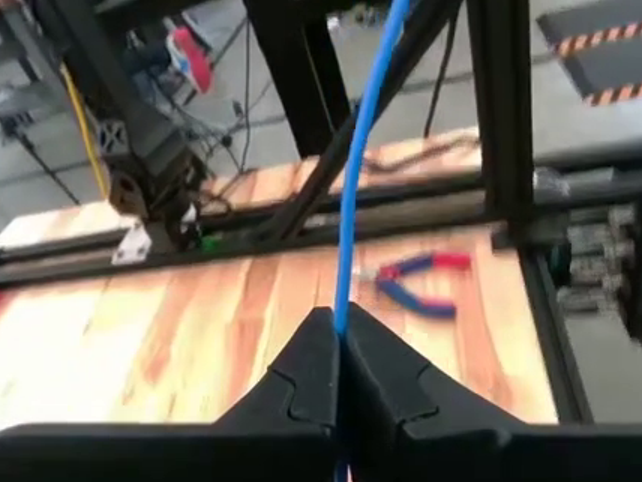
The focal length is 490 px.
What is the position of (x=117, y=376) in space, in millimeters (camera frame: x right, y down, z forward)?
(-196, 130, 453)

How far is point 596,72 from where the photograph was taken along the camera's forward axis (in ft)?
6.344

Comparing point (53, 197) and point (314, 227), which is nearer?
point (314, 227)

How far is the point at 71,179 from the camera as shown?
2.611 m

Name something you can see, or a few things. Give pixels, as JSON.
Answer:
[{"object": "strand", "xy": [366, 123]}, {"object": "cord", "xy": [339, 298]}]

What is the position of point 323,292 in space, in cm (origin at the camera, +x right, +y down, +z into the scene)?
(0.1, 4.9, 46.4)

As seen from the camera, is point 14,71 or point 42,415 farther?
point 14,71

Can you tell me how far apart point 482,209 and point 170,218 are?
1.063 ft

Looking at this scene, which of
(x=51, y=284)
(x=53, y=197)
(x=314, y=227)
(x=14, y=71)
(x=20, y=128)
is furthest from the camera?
(x=20, y=128)

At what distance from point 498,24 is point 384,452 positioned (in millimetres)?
351

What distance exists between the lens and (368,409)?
0.074 meters

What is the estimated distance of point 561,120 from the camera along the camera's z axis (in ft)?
5.784

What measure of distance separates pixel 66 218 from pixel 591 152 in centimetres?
69.6

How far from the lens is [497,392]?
13.58 inches

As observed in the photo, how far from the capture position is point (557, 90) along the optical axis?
6.278 ft

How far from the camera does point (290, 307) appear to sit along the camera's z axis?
46.0 centimetres

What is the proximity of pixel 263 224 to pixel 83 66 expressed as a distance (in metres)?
0.227

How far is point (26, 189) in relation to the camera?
8.986 ft
